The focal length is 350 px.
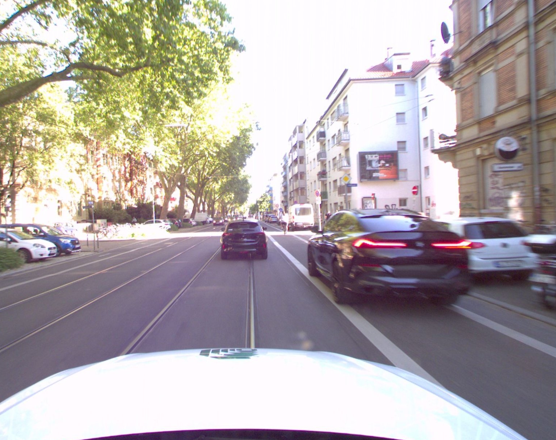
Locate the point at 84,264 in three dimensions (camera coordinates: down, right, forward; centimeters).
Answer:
(164, -724, 1212)

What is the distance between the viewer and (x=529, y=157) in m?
14.7

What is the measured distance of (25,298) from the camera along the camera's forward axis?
647cm

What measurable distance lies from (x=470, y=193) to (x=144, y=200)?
205 ft

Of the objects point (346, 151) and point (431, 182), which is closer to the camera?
point (431, 182)

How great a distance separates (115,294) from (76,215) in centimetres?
4023

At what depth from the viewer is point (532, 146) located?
14.6 m

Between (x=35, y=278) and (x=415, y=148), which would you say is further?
(x=415, y=148)

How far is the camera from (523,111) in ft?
49.0

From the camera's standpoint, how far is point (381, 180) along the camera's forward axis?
3583 cm

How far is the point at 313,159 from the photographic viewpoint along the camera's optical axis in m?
56.6

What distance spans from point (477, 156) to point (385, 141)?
739 inches

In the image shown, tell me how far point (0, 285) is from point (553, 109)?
60.5ft

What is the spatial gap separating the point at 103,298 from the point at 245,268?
4.55 metres

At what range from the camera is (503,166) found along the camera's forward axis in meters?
14.7

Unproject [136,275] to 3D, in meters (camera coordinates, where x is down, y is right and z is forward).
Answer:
(1.52, -3.93, 9.21)

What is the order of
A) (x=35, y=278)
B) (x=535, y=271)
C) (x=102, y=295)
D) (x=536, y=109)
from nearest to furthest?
1. (x=535, y=271)
2. (x=102, y=295)
3. (x=35, y=278)
4. (x=536, y=109)

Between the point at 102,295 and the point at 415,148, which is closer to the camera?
the point at 102,295

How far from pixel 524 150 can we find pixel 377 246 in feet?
41.6

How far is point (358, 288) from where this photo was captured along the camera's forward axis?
5803 millimetres

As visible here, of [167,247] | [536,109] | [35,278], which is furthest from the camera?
[167,247]

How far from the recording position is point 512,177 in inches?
617

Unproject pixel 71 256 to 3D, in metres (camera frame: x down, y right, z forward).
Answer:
(1.78, -10.12, 15.79)
